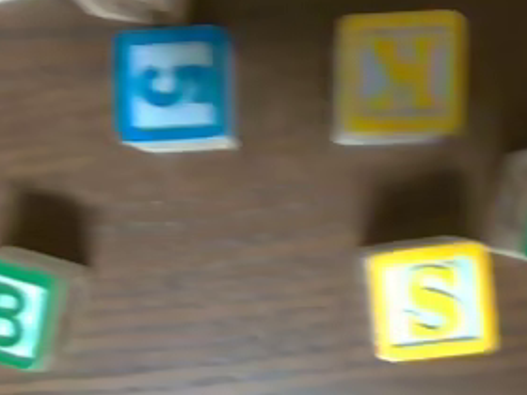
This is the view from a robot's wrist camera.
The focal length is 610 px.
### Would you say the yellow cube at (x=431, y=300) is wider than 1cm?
Yes

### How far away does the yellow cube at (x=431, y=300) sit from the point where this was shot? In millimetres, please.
163

